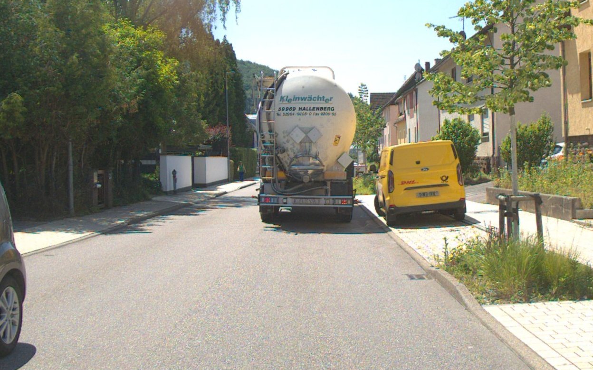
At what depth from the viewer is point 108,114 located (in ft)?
74.7

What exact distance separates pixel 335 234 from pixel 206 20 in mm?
24879

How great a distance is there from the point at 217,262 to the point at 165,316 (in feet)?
14.5

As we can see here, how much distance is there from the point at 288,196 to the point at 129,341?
1170cm

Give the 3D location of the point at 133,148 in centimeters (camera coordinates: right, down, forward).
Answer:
(-608, -129, 2870)

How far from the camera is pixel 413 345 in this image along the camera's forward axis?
6606 mm

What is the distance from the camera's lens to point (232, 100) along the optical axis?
240 ft

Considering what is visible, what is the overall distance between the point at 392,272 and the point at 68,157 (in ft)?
42.5

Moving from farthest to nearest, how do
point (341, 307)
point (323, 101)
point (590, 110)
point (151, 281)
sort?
1. point (590, 110)
2. point (323, 101)
3. point (151, 281)
4. point (341, 307)

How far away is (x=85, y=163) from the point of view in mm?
23197

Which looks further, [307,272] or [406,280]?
[307,272]

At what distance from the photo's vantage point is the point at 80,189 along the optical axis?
74.0ft

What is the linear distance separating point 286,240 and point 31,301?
938 cm

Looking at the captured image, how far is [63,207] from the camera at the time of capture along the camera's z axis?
21.0 metres

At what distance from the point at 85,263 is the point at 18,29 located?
31.4ft

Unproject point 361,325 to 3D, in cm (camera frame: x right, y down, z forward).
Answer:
(63, 130, 747)

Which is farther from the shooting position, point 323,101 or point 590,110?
point 590,110

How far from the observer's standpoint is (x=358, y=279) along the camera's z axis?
10451 millimetres

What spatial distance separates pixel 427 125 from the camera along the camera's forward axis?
61194 millimetres

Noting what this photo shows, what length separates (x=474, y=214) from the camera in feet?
66.4

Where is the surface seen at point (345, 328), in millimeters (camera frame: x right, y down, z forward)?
(461, 1296, 7292)

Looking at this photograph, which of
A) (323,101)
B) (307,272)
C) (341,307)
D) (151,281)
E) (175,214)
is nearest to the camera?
(341,307)

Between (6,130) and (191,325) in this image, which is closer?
(191,325)
